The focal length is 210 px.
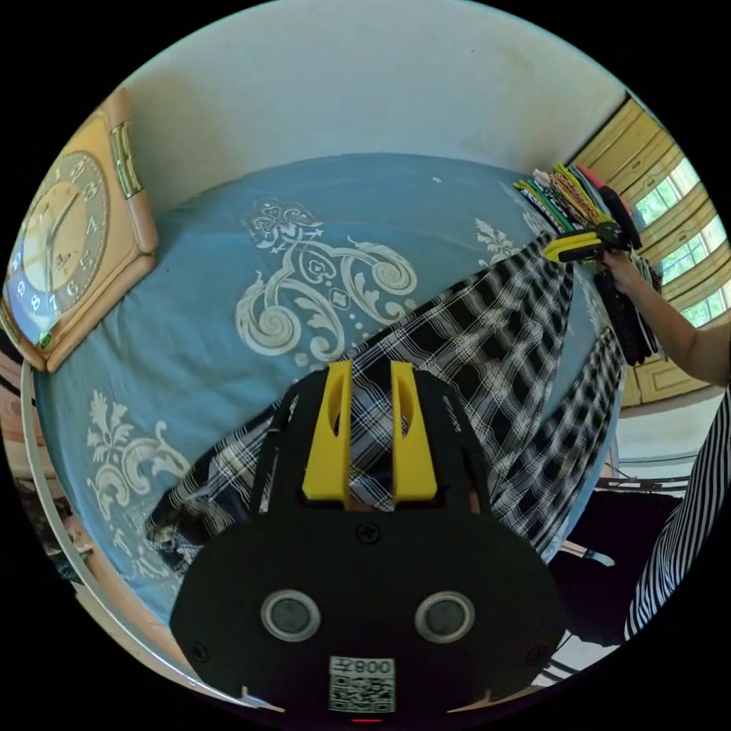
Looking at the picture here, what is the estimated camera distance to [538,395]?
28.1 centimetres

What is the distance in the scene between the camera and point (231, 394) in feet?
0.638

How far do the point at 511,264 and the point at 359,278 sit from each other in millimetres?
335

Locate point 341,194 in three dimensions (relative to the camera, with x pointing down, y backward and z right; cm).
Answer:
(-29.9, -28.4, -4.5)

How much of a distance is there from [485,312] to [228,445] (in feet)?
1.243

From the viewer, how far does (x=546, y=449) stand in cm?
25.6

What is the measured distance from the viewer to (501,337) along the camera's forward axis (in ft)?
0.928

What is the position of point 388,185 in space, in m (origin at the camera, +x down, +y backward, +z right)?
(-0.360, -0.316, 0.040)

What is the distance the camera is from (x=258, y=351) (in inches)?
8.22

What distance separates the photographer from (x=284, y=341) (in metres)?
0.218

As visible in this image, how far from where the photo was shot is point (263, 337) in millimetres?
213

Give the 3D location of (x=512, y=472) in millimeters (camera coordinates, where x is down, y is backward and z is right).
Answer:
(141, -239, 204)

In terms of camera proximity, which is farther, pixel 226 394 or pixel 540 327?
pixel 540 327

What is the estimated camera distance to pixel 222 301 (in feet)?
0.682

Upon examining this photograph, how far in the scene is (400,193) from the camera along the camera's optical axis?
31.8cm

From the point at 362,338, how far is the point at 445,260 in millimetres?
201

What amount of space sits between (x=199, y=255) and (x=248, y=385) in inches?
8.02

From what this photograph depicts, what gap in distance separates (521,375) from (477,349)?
9.7 cm

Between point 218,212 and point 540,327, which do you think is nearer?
point 218,212

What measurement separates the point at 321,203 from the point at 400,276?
0.179m
